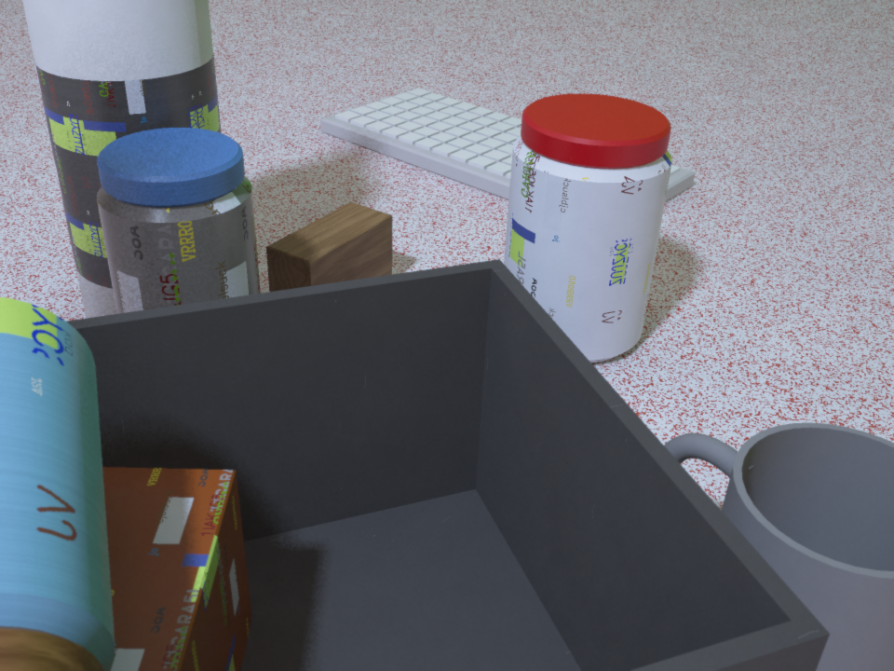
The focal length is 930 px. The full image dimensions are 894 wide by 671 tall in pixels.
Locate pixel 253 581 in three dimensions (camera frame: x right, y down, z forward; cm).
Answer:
(-7.9, 10.1, 38.1)

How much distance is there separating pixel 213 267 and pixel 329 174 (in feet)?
1.09

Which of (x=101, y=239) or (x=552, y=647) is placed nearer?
(x=552, y=647)

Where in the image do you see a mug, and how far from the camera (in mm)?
(823, 514), 369 mm

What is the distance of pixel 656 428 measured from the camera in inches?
19.03

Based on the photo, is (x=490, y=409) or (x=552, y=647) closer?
(x=552, y=647)

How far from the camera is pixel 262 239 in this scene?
25.55 inches

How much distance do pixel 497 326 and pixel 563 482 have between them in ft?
0.23

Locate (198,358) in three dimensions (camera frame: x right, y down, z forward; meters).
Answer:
(-0.092, 0.009, 0.345)

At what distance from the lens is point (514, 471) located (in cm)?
38.3

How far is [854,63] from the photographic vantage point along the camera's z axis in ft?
3.58

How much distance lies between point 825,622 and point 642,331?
0.27 m

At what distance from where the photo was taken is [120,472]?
0.32 m

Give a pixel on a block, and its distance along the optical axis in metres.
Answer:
[333, 250], 0.535 metres

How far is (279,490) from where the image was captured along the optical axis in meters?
0.39

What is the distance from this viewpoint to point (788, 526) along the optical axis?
14.78 inches

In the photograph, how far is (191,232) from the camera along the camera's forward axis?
419mm

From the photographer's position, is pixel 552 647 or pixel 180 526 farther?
pixel 552 647

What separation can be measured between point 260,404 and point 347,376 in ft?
0.12
